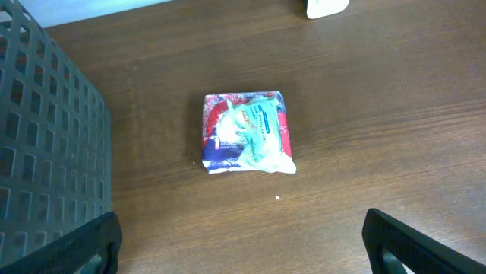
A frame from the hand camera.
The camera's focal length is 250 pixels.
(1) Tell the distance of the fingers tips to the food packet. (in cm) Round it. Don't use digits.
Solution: twenty-seven centimetres
